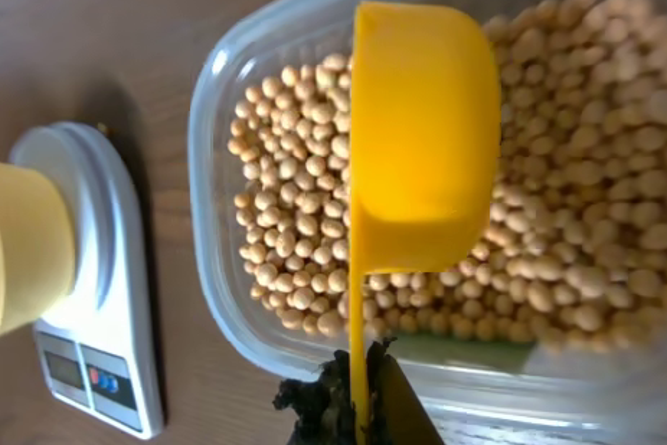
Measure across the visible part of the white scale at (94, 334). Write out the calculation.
Physical size ≈ 21.9 cm
Opposite edges: (67, 123), (108, 423)
Size in pixels = √((108 − 67)² + (423 − 123)²) = 303 px
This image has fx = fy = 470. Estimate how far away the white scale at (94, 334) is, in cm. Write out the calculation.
Distance = focal length × physical size ÷ size in pixels = 470 × 21.9 ÷ 303 = 34.0 cm
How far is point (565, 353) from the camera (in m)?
0.119
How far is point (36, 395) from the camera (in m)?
0.458
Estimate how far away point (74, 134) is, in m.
0.314
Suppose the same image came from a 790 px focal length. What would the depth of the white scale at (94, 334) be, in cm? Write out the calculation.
Distance = focal length × physical size ÷ size in pixels = 790 × 21.9 ÷ 303 = 57.1 cm
